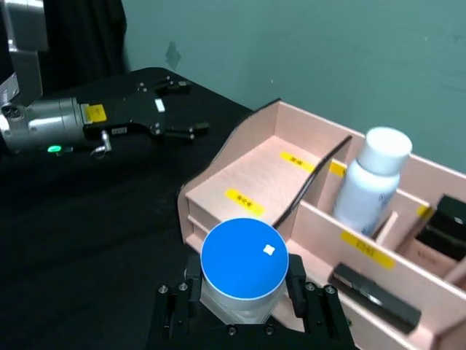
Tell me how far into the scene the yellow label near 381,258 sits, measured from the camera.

Approximately 25.0 cm.

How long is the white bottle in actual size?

Approximately 9.4 cm.

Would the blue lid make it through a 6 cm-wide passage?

Yes.

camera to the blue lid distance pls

Approximately 15.1 cm.

